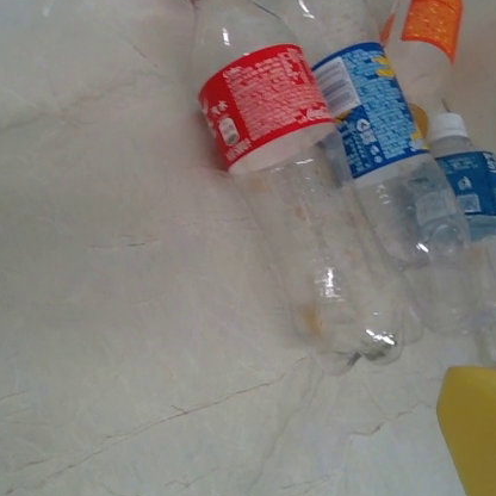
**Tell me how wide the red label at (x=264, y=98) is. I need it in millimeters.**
approximately 59mm

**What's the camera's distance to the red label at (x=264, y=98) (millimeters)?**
approximately 227mm

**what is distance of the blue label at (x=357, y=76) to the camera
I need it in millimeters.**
approximately 279mm

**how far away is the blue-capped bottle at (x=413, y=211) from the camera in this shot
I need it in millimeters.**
approximately 269mm

